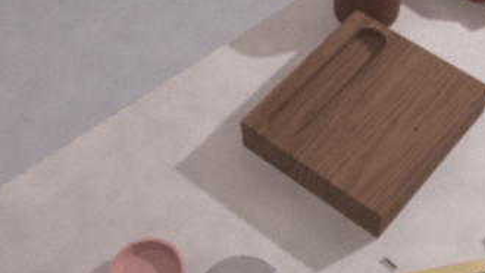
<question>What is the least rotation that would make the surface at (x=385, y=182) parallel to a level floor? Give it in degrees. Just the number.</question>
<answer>0</answer>
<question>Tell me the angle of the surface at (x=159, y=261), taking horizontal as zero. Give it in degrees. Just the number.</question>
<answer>0</answer>
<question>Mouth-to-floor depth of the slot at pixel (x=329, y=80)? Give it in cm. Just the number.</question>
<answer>1.3</answer>
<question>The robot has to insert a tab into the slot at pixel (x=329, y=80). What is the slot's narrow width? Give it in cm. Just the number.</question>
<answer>3.9</answer>
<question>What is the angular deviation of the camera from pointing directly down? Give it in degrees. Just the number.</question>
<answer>34</answer>
